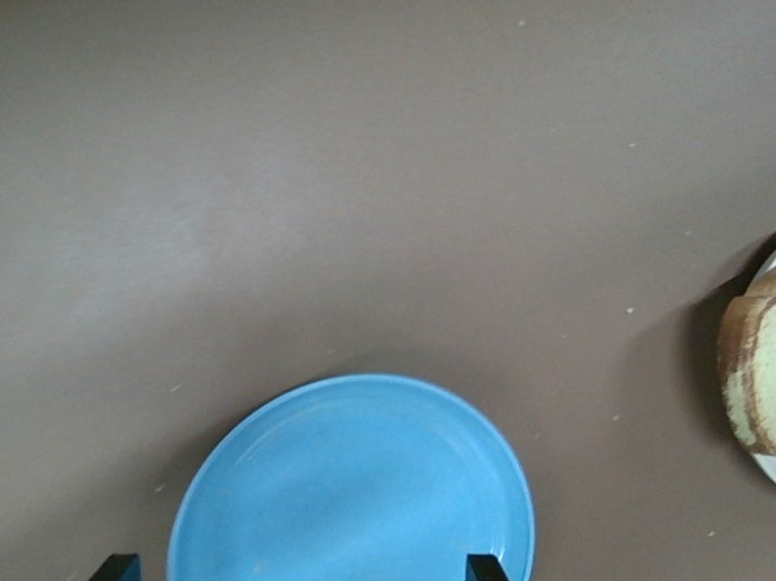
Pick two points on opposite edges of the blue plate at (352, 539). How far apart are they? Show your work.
Physical size ≈ 20.2 cm
Edges: (169, 542), (534, 542)
Apparent size = 534 - 169 = 365 px
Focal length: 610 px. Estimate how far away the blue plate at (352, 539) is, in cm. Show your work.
Depth = focal length · physical size / apparent size = 610 · 20.2 / 365 = 33.8 cm
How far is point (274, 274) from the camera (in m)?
0.32
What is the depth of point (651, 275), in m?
0.37
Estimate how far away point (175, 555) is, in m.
0.30
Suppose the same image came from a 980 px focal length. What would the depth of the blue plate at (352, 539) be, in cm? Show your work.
Depth = focal length · physical size / apparent size = 980 · 20.2 / 365 = 54.2 cm
